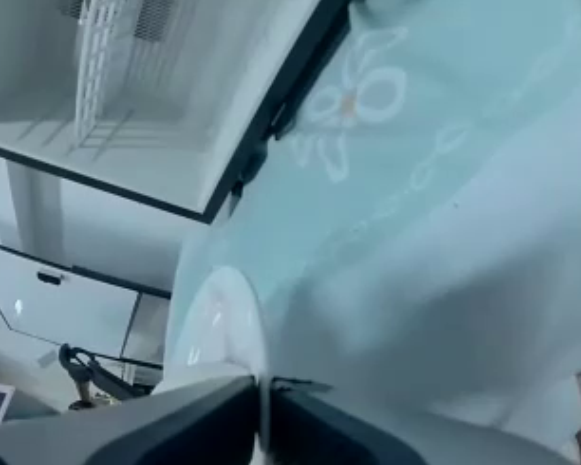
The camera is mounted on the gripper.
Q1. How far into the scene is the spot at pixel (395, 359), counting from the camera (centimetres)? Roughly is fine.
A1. roughly 12 cm

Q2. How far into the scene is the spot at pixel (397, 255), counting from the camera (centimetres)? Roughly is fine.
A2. roughly 14 cm

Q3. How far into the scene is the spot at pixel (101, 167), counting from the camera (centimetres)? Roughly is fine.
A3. roughly 36 cm

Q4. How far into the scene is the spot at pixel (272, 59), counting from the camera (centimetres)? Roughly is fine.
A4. roughly 29 cm

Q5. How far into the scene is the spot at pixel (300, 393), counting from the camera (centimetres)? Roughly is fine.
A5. roughly 9 cm

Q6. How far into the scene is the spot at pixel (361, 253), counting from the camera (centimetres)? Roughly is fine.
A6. roughly 17 cm

